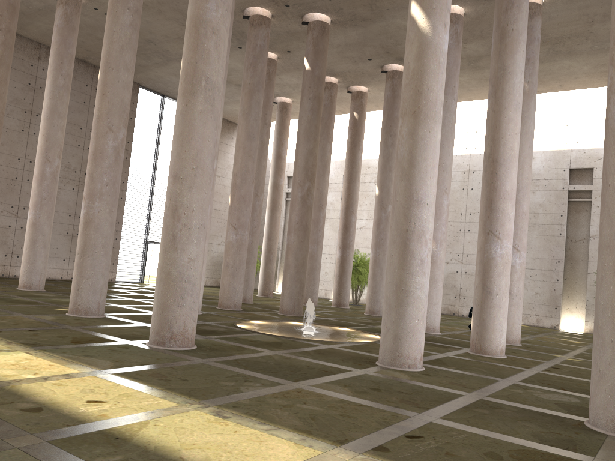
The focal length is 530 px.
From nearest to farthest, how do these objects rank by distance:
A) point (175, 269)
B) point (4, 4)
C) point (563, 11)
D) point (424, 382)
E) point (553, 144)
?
point (424, 382), point (175, 269), point (4, 4), point (563, 11), point (553, 144)

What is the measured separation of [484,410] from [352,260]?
18161mm

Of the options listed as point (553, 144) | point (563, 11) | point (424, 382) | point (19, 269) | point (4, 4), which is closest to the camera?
point (424, 382)

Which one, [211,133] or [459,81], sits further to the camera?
[459,81]

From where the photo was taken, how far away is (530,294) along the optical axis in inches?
975

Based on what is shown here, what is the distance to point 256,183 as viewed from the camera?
22.0m

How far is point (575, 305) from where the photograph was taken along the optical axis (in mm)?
23811

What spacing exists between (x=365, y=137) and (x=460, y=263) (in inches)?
364

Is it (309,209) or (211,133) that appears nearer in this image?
(211,133)

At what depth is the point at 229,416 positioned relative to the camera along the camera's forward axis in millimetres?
5493

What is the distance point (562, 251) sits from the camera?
79.3 ft

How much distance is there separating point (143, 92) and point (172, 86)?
1861 mm

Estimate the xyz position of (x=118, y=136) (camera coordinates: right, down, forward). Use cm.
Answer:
(-456, -226, 1281)

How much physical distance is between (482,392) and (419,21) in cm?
662

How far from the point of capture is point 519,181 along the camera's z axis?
51.6 ft

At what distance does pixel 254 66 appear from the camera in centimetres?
1849

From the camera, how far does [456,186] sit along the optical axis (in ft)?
89.8

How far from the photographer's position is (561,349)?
1543cm

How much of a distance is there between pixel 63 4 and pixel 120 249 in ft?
42.4

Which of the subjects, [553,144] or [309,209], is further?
[553,144]

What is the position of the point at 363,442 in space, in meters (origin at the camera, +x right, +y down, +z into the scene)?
(0.53, 2.02, 5.07)

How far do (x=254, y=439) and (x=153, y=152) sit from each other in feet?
86.6

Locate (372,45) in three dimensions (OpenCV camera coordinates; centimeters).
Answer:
(253, -720, 2070)
